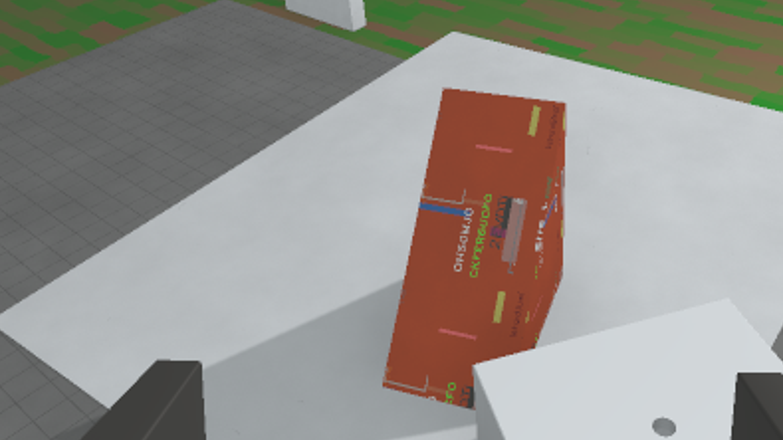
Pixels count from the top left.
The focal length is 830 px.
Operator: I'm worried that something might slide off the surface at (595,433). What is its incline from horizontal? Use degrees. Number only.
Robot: 0
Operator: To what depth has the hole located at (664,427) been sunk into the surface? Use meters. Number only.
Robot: 0.006
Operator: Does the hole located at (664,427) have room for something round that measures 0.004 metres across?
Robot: Yes.
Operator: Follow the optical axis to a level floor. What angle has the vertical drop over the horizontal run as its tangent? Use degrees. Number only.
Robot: 37
